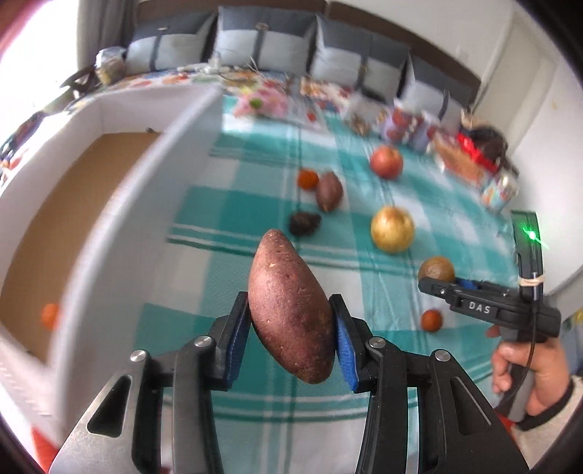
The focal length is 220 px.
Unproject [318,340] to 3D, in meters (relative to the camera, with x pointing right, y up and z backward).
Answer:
(0.012, -0.040, -0.085)

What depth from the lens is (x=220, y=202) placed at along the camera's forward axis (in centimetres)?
29.0

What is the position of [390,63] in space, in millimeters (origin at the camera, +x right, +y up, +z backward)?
(592, 1037, -902)

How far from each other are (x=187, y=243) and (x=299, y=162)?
0.774 ft

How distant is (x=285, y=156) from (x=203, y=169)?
0.144m

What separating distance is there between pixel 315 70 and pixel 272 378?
1.361 m

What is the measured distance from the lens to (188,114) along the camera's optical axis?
0.233 m

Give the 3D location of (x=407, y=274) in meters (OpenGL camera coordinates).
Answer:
(0.167, -0.046, -0.284)

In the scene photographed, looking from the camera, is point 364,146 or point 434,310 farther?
point 364,146

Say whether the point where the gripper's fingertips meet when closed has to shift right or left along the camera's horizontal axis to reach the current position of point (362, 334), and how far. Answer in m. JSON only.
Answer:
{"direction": "right", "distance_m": 0.029}

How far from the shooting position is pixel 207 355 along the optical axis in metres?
0.067

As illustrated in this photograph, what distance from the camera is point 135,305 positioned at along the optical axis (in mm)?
174

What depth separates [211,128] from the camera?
30.9 cm

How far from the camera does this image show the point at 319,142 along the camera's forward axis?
43.1 cm

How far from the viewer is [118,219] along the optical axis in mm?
134

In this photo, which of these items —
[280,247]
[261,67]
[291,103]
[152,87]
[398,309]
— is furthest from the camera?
[261,67]

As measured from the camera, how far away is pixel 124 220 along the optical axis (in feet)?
0.465

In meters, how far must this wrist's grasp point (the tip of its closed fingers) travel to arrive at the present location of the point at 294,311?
0.042

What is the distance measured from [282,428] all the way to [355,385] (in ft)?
0.523

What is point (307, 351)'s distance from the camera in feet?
0.267

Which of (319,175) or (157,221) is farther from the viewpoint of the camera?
(319,175)

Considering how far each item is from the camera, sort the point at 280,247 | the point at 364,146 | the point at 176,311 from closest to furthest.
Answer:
the point at 280,247 → the point at 176,311 → the point at 364,146

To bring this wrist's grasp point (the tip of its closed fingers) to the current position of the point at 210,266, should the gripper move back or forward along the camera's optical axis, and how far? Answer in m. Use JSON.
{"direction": "forward", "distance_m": 0.106}

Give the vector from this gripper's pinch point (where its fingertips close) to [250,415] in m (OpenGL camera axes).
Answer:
(-0.035, -0.124, -0.028)

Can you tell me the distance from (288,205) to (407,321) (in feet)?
0.727

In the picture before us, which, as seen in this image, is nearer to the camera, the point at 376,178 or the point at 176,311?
the point at 176,311

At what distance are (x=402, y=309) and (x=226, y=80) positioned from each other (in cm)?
106.9
